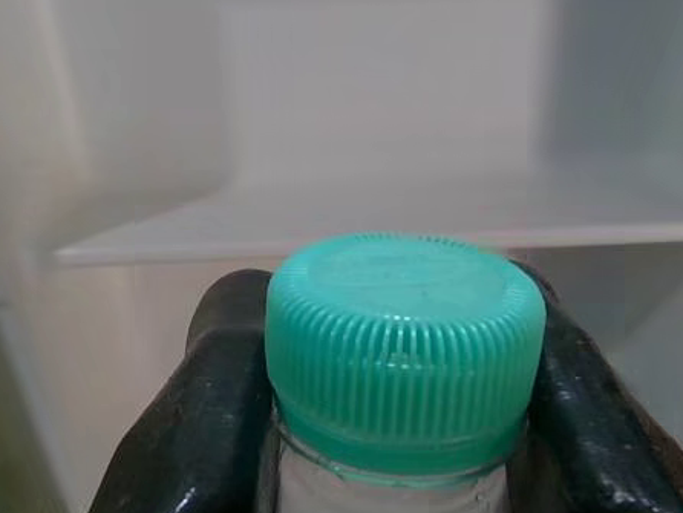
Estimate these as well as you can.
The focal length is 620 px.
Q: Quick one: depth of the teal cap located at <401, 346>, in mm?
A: 58 mm
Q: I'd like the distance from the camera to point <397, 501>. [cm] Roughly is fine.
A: 7 cm
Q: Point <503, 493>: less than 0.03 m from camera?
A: No
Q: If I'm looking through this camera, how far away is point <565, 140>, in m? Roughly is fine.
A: 0.31 m
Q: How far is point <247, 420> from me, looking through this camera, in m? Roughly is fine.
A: 0.06 m
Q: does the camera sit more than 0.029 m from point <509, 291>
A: Yes
